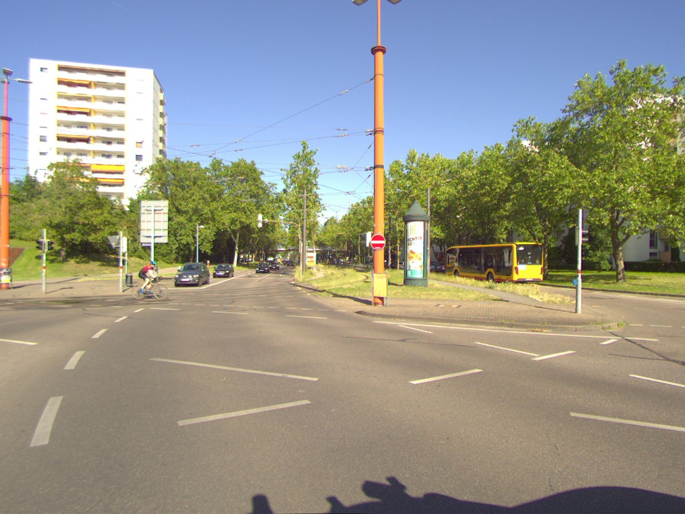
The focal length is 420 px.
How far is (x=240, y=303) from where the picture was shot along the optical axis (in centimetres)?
1608

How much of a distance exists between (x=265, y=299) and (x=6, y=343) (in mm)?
10892

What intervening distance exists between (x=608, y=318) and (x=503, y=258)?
22595mm

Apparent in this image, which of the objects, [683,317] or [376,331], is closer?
[376,331]

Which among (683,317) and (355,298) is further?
(355,298)

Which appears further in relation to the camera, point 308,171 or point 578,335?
point 308,171

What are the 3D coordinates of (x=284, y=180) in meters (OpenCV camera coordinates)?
(-6.13, -7.82, 44.51)

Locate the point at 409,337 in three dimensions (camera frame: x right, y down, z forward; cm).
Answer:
(145, 168, 919)

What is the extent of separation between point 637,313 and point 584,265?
48606 mm

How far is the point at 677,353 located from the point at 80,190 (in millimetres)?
50751

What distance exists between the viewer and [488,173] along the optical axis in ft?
126

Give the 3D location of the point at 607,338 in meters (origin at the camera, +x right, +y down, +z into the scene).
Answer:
(6.04, 1.78, 9.77)

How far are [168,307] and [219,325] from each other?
5.28 m

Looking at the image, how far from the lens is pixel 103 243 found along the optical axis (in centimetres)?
4972

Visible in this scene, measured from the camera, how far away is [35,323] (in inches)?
403

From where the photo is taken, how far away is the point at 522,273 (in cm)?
3215

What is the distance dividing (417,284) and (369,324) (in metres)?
15.0

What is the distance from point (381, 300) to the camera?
1725 cm

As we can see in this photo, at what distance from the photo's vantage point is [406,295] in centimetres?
1938

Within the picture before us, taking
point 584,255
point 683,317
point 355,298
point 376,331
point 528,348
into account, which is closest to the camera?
point 528,348

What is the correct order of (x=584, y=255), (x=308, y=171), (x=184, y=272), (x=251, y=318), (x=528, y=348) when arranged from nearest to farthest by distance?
(x=528, y=348) < (x=251, y=318) < (x=184, y=272) < (x=308, y=171) < (x=584, y=255)

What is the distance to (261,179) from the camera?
249ft

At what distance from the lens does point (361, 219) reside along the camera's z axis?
74.1 meters
